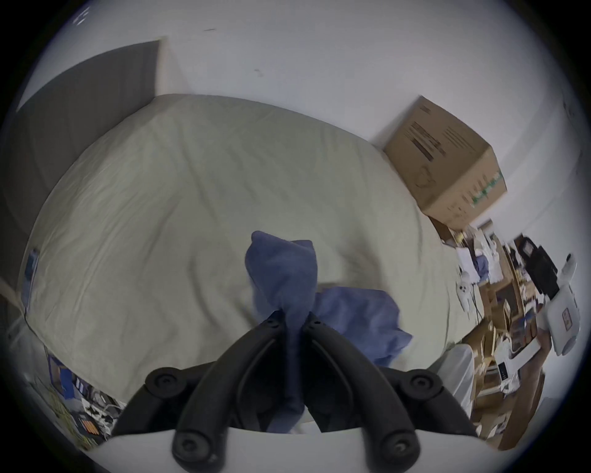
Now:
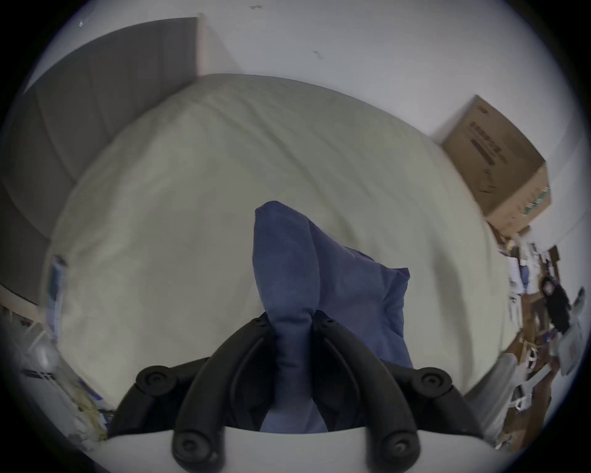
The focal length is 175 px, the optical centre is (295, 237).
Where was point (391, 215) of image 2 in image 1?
[267, 207]
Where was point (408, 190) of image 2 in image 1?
[302, 186]
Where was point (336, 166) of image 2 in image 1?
[227, 171]
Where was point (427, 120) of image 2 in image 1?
[367, 127]
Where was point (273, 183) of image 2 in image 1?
[172, 187]
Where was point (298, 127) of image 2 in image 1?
[211, 143]
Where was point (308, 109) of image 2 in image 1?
[230, 125]
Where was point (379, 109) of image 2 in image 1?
[315, 119]
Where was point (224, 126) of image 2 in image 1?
[156, 146]
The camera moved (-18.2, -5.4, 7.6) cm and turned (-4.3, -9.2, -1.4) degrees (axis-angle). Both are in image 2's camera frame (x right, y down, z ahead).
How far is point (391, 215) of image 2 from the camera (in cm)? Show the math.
In image 1: (267, 207)
Lens distortion: too large to triangulate
Depth by eye ≈ 30.2 cm
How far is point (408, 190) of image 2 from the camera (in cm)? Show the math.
In image 1: (302, 186)
Lens distortion: too large to triangulate
Depth by eye ≈ 36.3 cm
